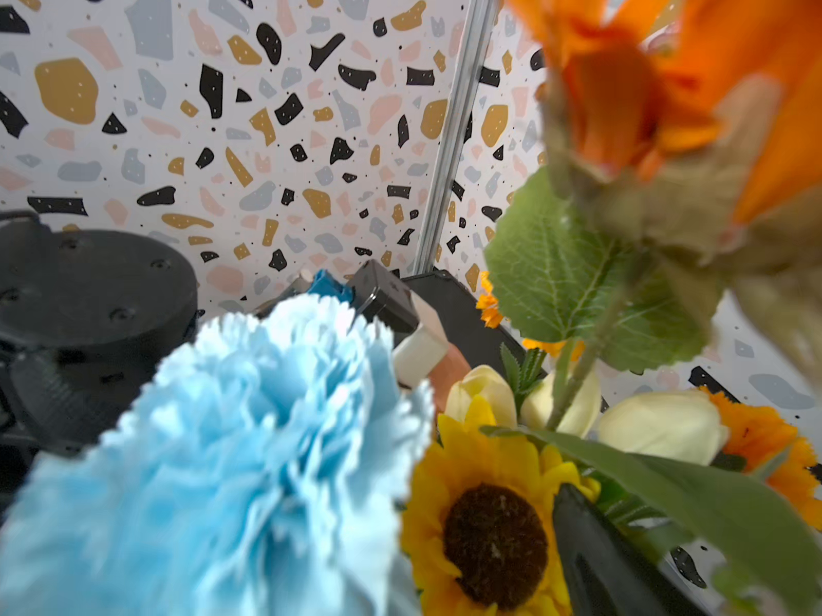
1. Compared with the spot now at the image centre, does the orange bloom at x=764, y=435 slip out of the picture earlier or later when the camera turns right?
later
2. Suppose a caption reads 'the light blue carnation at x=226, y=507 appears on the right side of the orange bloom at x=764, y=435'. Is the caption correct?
no
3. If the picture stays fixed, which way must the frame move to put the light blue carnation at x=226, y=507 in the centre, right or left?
left
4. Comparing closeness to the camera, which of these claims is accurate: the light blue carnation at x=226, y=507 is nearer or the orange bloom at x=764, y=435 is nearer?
the light blue carnation is nearer
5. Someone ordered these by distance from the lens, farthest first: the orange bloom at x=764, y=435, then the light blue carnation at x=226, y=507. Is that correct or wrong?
correct
